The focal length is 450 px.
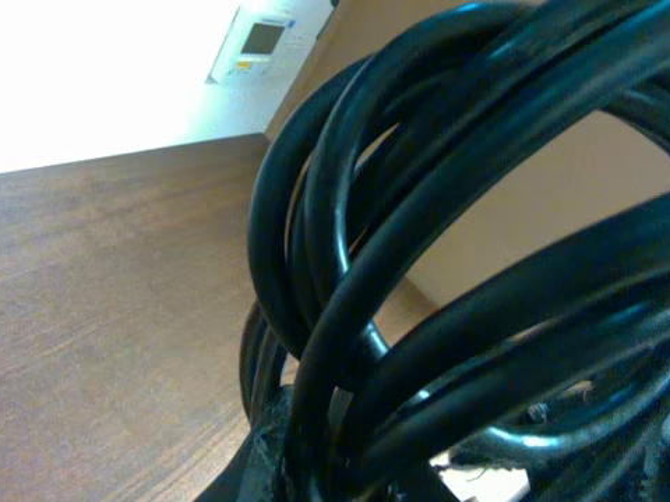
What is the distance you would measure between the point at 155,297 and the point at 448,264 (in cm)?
53.4

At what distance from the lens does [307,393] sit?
3.09 inches

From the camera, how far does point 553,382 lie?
63mm

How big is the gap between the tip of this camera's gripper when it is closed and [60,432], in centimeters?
42.3

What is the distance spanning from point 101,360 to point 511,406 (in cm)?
49.8

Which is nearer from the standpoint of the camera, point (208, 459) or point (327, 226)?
point (327, 226)

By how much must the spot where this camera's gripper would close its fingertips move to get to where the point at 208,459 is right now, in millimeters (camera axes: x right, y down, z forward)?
(-130, 181, 370)

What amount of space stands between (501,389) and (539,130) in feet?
0.129

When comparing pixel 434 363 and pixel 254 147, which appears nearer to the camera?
pixel 434 363

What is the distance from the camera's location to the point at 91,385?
452 millimetres

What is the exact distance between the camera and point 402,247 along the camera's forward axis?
2.84 inches

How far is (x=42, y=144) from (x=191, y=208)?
0.208m

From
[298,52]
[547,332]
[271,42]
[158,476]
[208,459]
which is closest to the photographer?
[547,332]

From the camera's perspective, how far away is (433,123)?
7.5 centimetres

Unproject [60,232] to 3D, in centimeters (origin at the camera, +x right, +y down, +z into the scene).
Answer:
(-33.1, -2.3, 54.9)

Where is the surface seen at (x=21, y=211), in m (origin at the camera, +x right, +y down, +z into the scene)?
(-0.371, -0.047, 0.538)

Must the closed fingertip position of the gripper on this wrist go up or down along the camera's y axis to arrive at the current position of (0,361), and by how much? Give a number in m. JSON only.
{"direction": "down", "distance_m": 0.070}

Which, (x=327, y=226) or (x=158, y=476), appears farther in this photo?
(x=158, y=476)

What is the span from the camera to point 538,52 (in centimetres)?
6.9

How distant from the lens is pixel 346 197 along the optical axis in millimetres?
80

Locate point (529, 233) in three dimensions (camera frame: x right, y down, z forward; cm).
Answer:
(33.7, -3.0, 77.8)

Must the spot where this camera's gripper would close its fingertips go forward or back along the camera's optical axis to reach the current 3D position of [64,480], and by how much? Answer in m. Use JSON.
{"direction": "forward", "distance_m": 0.294}

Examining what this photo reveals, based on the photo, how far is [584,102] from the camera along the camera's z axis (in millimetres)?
67

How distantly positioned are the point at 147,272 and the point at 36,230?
13.1 cm

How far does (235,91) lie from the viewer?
2.574 feet

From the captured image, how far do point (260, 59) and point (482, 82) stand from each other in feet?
2.485

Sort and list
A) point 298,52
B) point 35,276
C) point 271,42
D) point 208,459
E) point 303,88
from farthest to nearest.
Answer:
1. point 303,88
2. point 298,52
3. point 271,42
4. point 35,276
5. point 208,459
